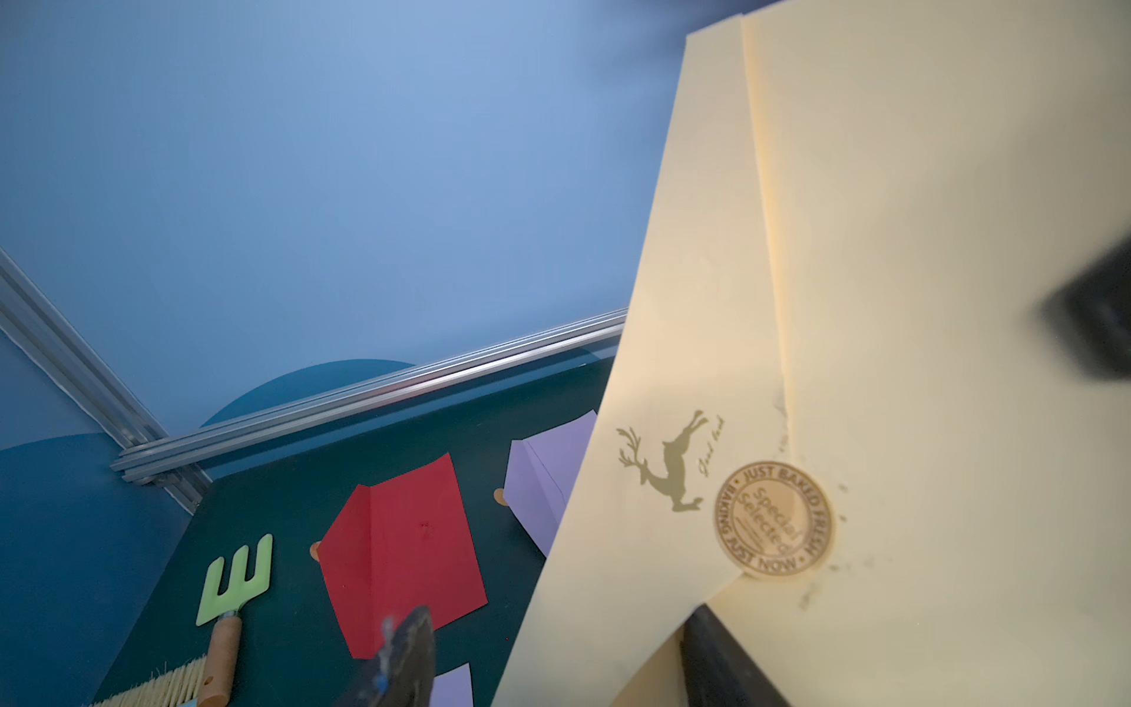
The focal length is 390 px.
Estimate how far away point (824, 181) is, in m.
0.113
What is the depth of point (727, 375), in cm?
11.3
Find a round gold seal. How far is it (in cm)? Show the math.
Position in the image: (771, 506)
Endpoints: (718, 537), (827, 501)
Span in the image = √((827 − 718)² + (537 − 501)²) = 115 px
Real span ≈ 2.8 cm
Distance = focal length × real span / span in the image = 390 × 2.8 / 115 = 9.5 cm
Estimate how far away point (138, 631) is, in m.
0.408
